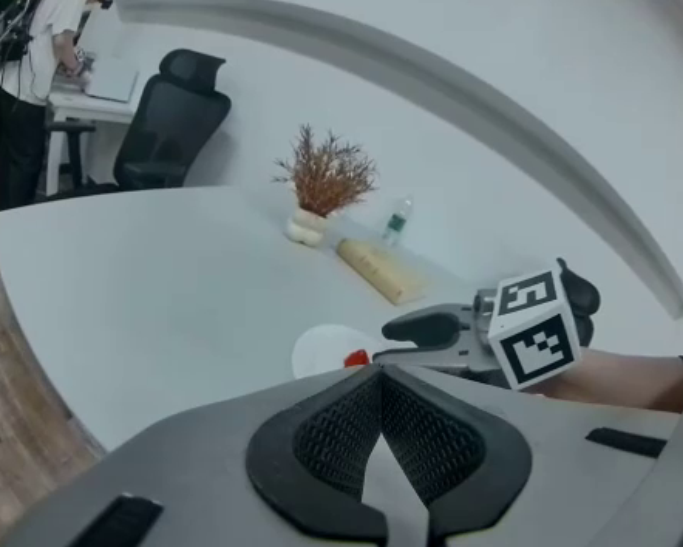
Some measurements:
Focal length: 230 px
Give the depth of pixel (x=339, y=187) relative to the camera. Answer in centimetres.

approximately 51.7cm

For this image, determine the depth of pixel (x=248, y=176). Answer in centimetres.

approximately 104.9cm

What's the range from the camera to pixel (x=368, y=433) (centimetres)?

approximately 9.2cm

Going by depth from the camera, is pixel (x=487, y=302) the nearer one relative to pixel (x=359, y=278)? Write 1 for yes and 0 for no.

1

Compared to pixel (x=390, y=278), how much farther from the lens is pixel (x=489, y=116) (centimetres)?

approximately 20.9cm

